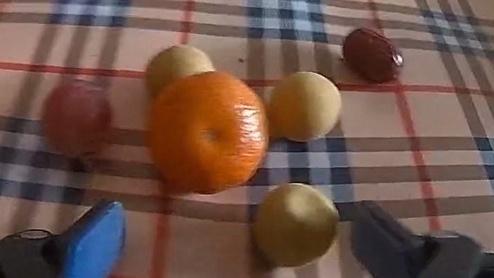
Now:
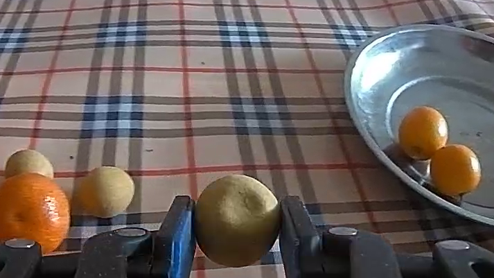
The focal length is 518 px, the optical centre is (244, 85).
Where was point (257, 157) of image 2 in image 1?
[467, 79]
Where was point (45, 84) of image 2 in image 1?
out of view
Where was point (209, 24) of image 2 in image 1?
out of view
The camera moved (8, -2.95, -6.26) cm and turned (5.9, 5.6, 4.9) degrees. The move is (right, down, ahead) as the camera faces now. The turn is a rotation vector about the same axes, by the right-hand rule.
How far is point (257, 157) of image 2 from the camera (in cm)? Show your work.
In image 1: (467, 79)
Lens distortion: too large to triangulate
Estimated depth ≈ 31.4 cm
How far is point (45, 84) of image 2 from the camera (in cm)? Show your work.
In image 1: out of view, so can't triangulate
Estimated depth ≈ 34.9 cm
